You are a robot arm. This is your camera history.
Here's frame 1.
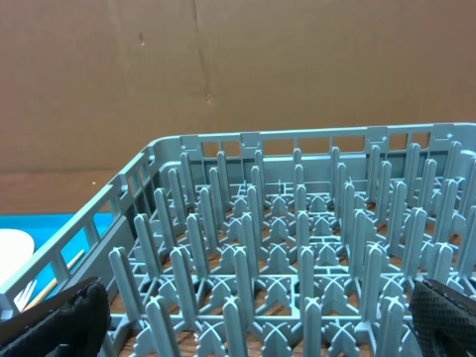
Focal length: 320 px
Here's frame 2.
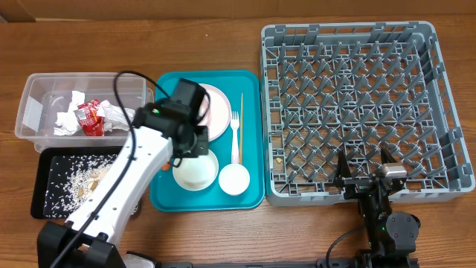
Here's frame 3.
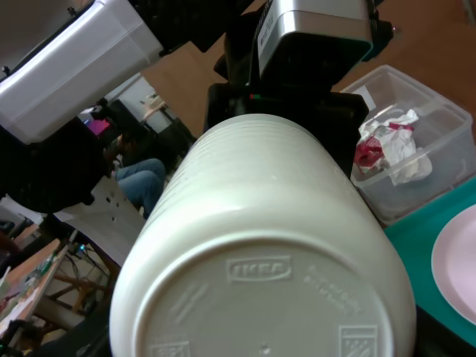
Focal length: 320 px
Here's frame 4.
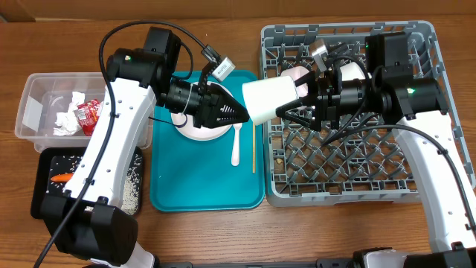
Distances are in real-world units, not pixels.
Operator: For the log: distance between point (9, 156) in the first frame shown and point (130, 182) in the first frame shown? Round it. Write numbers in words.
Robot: forty-three centimetres
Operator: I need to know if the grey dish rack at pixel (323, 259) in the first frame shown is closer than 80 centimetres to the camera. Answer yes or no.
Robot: yes
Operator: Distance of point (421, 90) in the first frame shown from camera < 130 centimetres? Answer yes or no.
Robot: yes
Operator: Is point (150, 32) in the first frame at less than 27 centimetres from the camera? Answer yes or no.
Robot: no
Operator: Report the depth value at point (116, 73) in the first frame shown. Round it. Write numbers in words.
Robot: fifty-nine centimetres
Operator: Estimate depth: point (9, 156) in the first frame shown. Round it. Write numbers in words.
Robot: seventy centimetres
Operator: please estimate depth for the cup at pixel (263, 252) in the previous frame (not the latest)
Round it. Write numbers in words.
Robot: seven centimetres
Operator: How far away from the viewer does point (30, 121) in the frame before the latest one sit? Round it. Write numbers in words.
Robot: thirty centimetres
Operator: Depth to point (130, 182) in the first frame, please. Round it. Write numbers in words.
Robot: forty-three centimetres
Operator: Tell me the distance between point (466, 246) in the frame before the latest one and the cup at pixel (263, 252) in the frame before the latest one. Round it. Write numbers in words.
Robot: forty-five centimetres
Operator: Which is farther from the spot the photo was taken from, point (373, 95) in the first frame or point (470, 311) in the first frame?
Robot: point (373, 95) in the first frame
